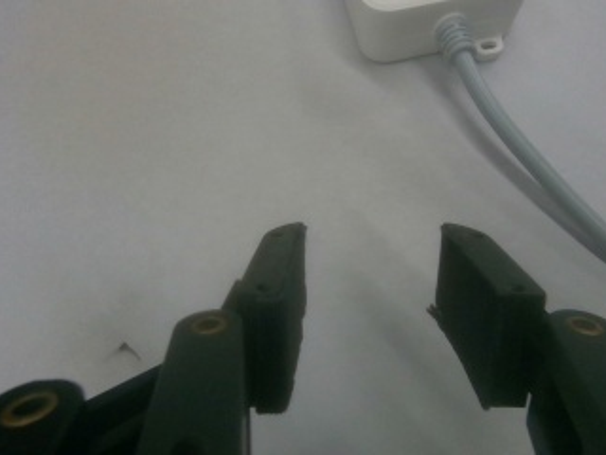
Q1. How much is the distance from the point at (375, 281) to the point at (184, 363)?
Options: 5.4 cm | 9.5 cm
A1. 9.5 cm

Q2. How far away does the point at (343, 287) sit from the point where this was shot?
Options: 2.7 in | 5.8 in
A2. 5.8 in

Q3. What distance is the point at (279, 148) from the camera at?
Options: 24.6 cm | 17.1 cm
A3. 17.1 cm

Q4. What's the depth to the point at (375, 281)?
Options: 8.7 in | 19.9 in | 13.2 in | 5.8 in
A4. 5.8 in

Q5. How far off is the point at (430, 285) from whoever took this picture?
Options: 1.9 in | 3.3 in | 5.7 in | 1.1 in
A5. 5.7 in

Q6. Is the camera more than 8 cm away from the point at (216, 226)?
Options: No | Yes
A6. Yes

